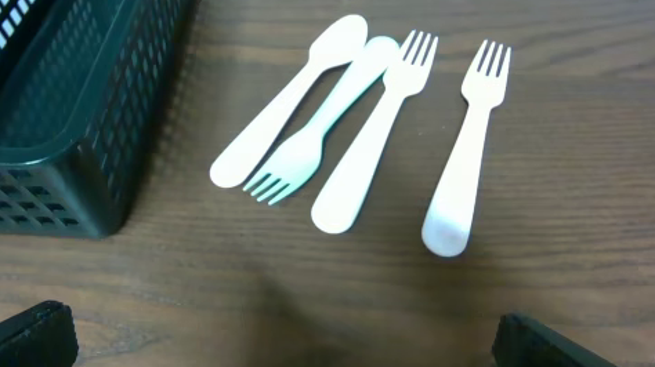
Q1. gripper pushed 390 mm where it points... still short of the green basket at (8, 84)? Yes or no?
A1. no

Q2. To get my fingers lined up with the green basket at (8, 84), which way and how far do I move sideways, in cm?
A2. left 17.6 cm

